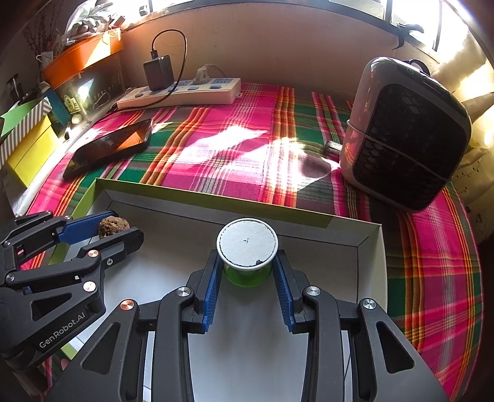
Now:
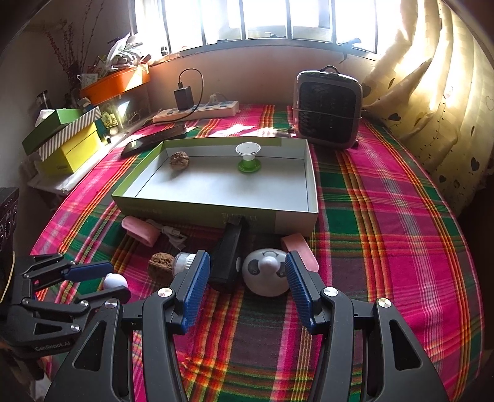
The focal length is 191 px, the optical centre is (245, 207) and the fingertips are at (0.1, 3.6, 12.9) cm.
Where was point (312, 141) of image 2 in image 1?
[369, 192]
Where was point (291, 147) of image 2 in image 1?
[345, 231]
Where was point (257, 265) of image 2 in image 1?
out of view
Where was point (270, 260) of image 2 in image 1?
out of view
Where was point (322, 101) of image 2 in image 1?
[410, 130]
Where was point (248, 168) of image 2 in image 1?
[247, 277]
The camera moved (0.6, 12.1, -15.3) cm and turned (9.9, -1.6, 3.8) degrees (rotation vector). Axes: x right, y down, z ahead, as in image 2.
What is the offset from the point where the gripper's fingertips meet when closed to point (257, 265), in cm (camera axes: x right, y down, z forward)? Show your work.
Match in image 1: out of view, so can't triangulate
Estimated depth ≈ 14.6 cm
Right of the camera ≈ 0.9 cm
Down from the camera ≈ 4.6 cm
Offset = (right, down, depth) - fingertips = (0.9, 4.6, 14.6) - (0.1, 3.6, 12.9) = (0.8, 1.0, 1.7) cm
Would the fingertips close on that exact spot? maybe
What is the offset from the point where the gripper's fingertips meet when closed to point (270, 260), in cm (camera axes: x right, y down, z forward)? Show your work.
Match in image 1: out of view, so can't triangulate
Estimated depth ≈ 14.4 cm
Right of the camera ≈ 2.0 cm
Down from the camera ≈ 4.1 cm
Offset = (right, down, depth) - fingertips = (2.0, 4.1, 14.4) - (0.1, 3.6, 12.9) = (1.9, 0.5, 1.5) cm
Would the fingertips close on that exact spot? maybe
